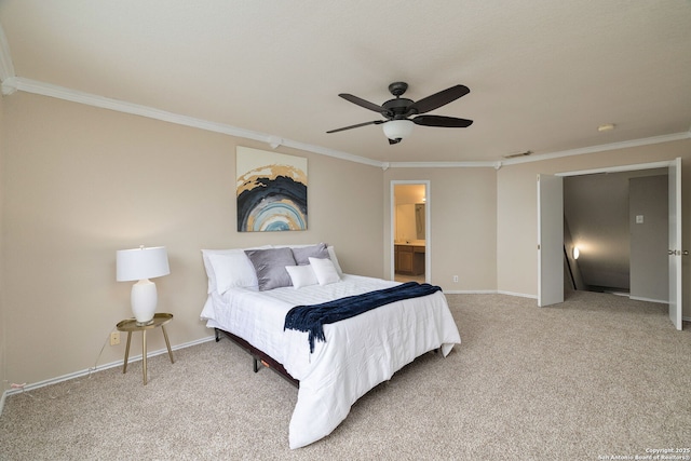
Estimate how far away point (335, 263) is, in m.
4.016
